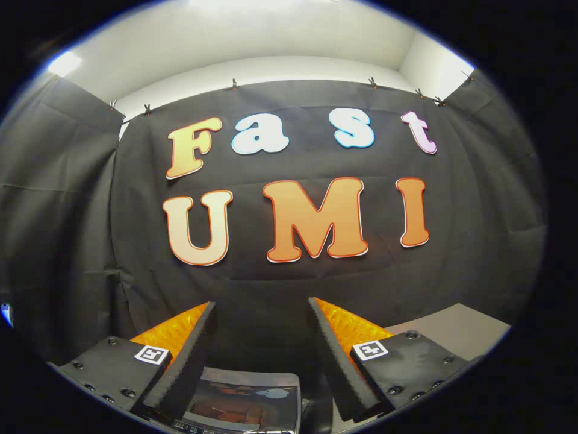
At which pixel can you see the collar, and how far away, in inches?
I can't find the collar in this picture.
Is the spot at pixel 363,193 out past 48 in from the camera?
No.
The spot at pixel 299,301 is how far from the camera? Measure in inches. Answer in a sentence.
The range from the camera to the spot at pixel 299,301 is 24 in.
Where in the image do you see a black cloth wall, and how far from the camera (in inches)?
268,283, 25 in
